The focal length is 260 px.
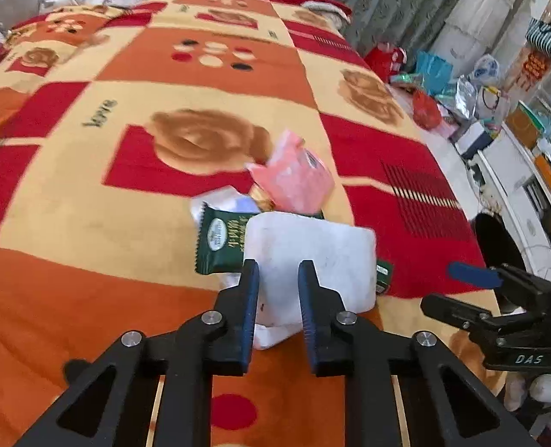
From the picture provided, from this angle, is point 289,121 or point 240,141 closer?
point 240,141

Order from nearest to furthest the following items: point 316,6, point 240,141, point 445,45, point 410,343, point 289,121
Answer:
point 410,343 → point 240,141 → point 289,121 → point 316,6 → point 445,45

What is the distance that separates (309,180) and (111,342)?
20.6 cm

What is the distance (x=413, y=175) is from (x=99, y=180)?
15.14 inches

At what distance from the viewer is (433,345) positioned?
63 mm

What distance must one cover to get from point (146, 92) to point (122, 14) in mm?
415

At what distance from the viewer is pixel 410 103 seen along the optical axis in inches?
69.74

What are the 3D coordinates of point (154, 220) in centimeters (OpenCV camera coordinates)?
(-9.9, -0.2, 20.0)

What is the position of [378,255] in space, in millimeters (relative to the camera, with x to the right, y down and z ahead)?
(99, 32, 241)

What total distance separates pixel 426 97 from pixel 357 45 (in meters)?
0.793

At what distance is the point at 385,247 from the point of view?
0.816 feet

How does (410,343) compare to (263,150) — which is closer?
(410,343)

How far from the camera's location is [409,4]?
1.435 meters

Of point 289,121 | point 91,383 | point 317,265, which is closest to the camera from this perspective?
point 91,383

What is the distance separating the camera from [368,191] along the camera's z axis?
28.6 cm

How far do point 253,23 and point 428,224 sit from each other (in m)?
0.607

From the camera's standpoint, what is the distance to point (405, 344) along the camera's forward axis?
0.069m

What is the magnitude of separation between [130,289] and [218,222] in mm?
83

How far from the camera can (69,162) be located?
7.82 inches

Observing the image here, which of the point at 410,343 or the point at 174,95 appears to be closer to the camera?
the point at 410,343

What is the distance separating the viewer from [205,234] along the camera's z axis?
0.176 meters

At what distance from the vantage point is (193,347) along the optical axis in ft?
0.216

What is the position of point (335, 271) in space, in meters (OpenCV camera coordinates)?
(0.033, 0.027, 0.143)
